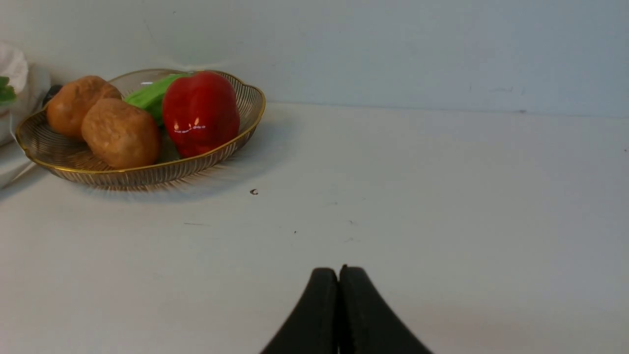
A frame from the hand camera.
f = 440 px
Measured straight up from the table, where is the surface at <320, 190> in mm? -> 0 millimeters.
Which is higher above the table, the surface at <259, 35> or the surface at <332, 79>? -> The surface at <259, 35>.
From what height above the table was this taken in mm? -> 232 millimeters.
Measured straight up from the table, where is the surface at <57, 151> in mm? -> 17 millimeters.
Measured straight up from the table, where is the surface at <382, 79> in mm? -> 33 millimeters.
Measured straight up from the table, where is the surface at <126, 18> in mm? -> 101 millimeters.
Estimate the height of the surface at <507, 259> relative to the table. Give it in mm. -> 0 millimeters.
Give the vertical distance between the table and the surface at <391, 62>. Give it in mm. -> 54 millimeters.
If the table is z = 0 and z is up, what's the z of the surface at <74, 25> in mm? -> 92 millimeters.
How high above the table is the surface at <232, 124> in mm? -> 35 millimeters.
